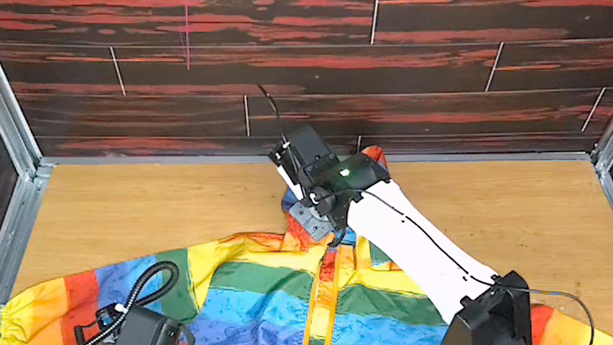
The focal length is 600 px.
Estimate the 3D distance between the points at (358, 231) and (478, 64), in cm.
52.3
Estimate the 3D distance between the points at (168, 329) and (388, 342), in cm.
42.9
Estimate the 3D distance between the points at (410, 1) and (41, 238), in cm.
76.8
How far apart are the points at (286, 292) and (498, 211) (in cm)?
45.2
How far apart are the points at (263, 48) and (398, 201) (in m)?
0.45
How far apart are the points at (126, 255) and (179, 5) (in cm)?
44.0
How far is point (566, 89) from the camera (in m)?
1.11
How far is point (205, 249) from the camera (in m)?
1.08
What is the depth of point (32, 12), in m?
1.00
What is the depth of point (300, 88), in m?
1.11
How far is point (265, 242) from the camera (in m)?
1.08
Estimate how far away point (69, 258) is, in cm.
107.2
